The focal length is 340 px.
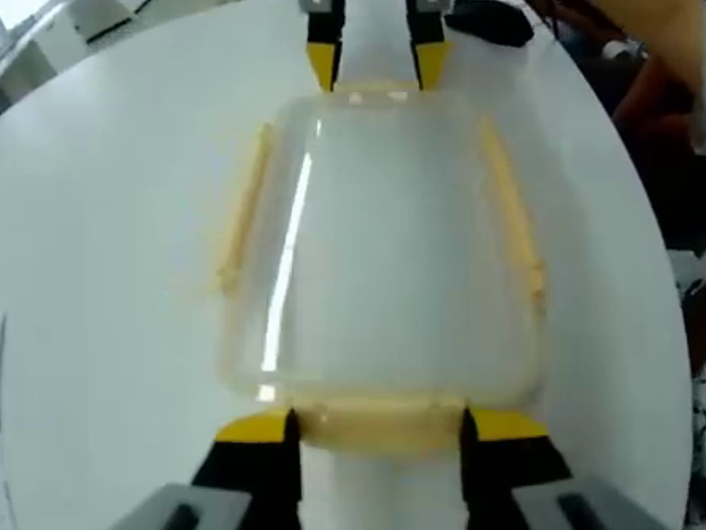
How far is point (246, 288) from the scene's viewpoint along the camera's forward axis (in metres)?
0.176

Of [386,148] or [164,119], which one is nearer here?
[386,148]

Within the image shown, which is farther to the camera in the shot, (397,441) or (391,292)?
(391,292)

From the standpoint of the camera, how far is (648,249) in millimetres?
161

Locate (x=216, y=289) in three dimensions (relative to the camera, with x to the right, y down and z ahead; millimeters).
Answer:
(-77, 14, 178)

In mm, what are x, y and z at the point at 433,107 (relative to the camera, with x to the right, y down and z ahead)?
(57, -114, 217)

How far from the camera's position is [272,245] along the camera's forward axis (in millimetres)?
184

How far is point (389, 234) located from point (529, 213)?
87 millimetres

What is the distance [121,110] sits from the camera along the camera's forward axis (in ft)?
0.873

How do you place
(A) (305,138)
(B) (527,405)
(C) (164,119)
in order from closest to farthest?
(B) (527,405), (A) (305,138), (C) (164,119)

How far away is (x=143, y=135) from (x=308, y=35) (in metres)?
0.172

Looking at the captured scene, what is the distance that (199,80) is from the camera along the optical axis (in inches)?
10.31

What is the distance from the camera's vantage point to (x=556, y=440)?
131mm

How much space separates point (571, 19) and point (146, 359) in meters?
1.092

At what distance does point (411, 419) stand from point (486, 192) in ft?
0.453

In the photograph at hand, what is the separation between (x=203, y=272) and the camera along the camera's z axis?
183mm

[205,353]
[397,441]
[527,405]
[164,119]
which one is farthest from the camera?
[164,119]

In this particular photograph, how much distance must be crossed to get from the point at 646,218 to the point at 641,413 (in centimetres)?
13.8

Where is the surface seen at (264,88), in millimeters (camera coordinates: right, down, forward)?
(-76, -145, 242)

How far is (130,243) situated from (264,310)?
119 mm

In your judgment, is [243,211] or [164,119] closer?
[243,211]

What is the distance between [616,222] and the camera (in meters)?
0.171

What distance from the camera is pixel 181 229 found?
0.196m
